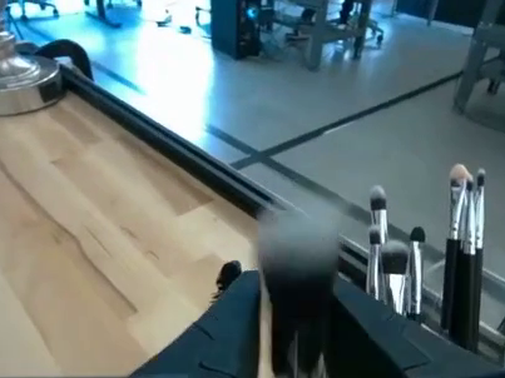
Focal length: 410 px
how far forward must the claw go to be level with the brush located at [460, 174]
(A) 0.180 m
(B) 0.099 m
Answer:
(B)
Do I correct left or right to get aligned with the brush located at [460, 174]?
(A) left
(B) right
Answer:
(B)
